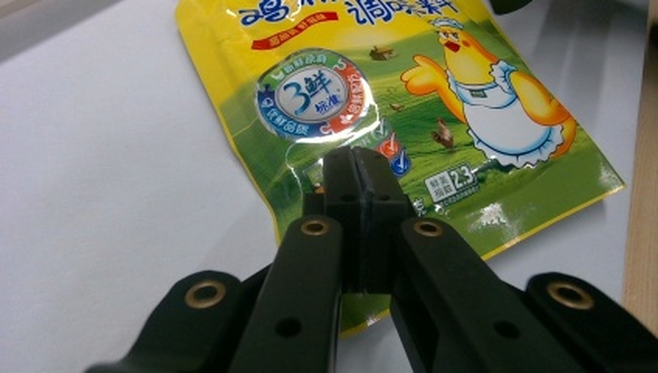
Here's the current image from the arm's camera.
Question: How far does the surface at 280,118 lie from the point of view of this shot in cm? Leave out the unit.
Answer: 11.9

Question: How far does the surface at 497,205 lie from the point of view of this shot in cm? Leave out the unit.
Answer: 11.1

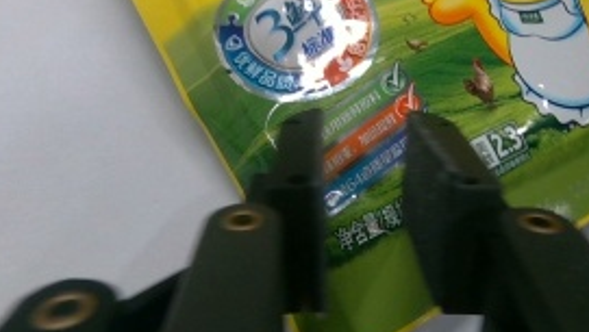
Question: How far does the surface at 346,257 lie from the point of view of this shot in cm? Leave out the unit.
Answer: 9.8

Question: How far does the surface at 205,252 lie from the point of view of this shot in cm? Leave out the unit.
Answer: 7.0

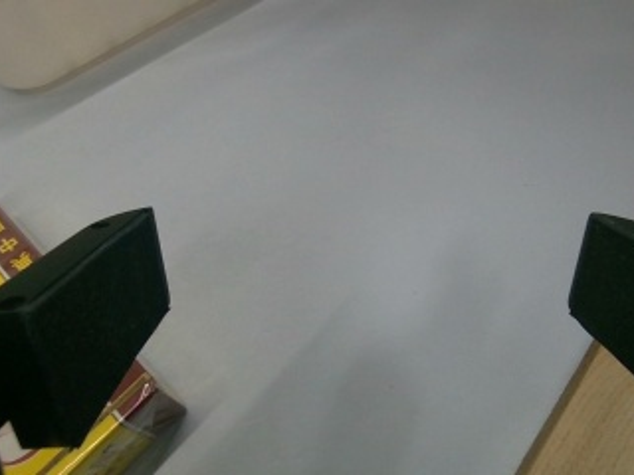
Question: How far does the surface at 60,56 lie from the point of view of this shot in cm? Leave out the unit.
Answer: 22.8

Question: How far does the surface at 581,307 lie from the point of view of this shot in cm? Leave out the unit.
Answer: 8.6

